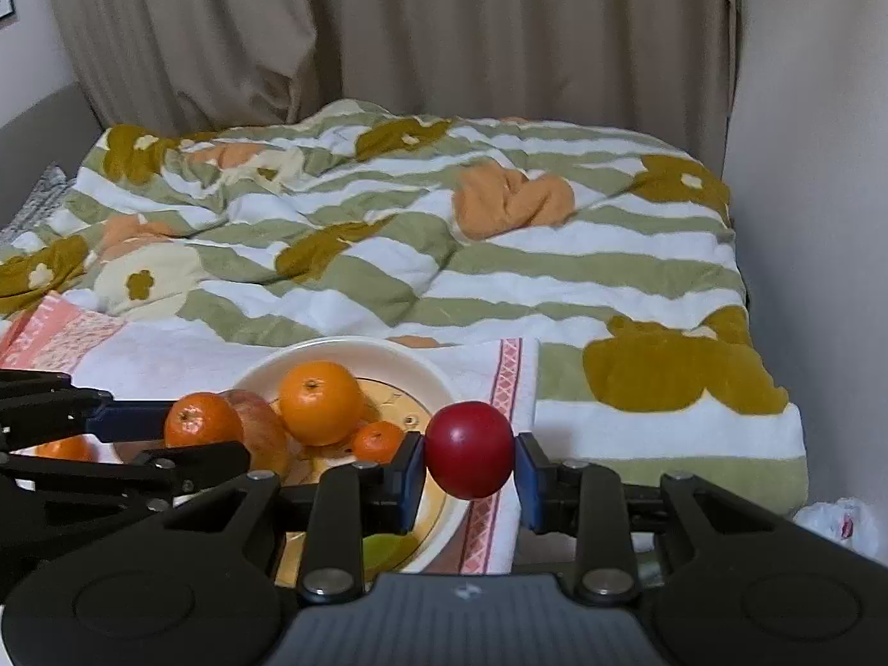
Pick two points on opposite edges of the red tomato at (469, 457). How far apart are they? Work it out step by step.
True size ~ 3.0 cm
Opposite edges: (469, 401), (469, 500)
Size in the image = 500 - 401 = 99 px
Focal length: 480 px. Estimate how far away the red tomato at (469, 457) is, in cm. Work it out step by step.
Depth = focal length * true size / size in the image = 480 * 3.0 / 99 = 14.5 cm
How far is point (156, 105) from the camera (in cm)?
127.4
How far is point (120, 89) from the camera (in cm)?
122.2
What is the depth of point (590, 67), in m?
1.14
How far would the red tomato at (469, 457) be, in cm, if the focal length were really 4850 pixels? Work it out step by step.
Depth = focal length * true size / size in the image = 4850 * 3.0 / 99 = 147.0 cm
